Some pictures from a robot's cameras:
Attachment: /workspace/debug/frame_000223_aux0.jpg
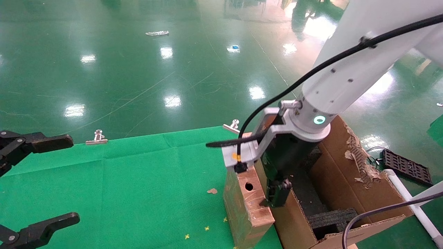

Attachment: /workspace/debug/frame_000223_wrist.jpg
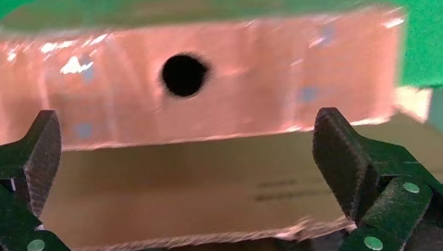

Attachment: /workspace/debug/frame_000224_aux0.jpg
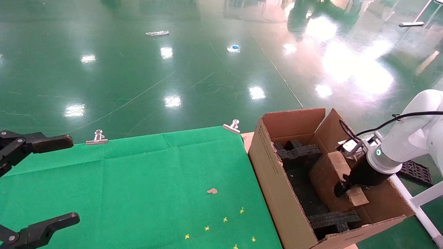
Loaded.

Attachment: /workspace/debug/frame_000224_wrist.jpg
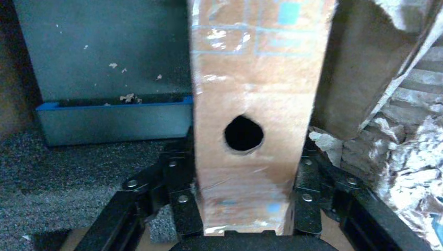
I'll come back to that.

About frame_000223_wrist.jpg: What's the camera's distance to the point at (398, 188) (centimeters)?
11.0cm

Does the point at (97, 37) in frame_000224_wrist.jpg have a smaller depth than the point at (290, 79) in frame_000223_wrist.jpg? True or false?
False

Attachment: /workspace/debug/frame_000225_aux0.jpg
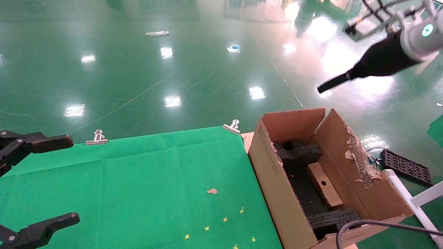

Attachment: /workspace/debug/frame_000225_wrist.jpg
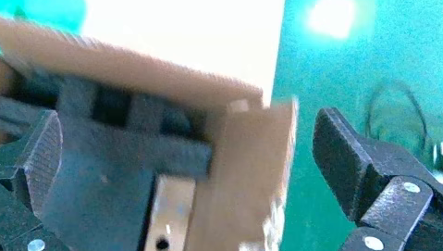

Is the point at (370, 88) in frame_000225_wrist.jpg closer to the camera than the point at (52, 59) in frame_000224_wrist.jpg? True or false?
False

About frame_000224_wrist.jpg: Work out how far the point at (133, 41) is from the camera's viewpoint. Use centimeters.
22.0cm

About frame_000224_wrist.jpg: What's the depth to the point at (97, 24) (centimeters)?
20.8cm

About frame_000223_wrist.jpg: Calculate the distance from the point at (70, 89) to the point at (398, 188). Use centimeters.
11.9cm

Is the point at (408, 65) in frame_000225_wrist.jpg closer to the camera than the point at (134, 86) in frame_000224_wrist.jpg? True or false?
False

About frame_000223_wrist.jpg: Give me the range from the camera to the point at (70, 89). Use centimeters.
15.6cm

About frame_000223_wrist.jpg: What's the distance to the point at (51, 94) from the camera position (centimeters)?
15.6cm

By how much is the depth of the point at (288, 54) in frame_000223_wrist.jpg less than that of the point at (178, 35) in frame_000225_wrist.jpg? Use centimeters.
30.7cm

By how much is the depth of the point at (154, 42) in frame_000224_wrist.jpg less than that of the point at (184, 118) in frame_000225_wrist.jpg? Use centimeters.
23.1cm

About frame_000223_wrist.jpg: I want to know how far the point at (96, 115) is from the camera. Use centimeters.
16.2cm

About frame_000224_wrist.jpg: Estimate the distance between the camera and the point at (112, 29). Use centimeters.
21.2cm

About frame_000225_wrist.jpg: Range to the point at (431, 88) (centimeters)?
58.0cm

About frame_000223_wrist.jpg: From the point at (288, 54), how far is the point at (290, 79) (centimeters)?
1.1cm

